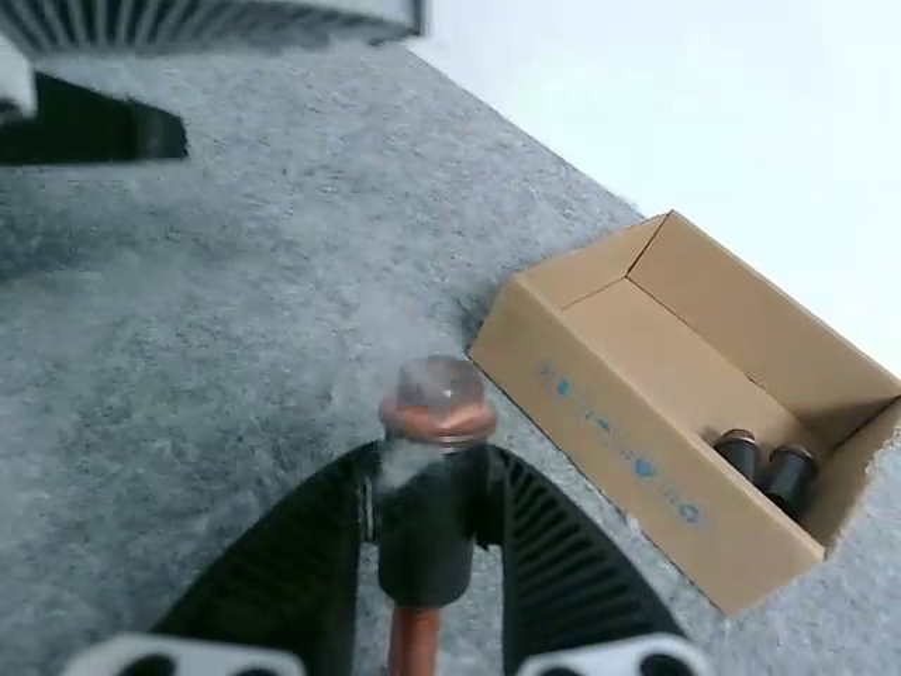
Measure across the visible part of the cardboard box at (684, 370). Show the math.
Physical span ~ 15.2 cm
Opposite edges: (567, 253), (842, 528)
Span in pixels = sqrt((842 - 567)**2 + (528 - 253)**2) = 389 px
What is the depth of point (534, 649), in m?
0.079
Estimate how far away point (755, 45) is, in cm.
38.7
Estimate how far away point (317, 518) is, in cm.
10.1
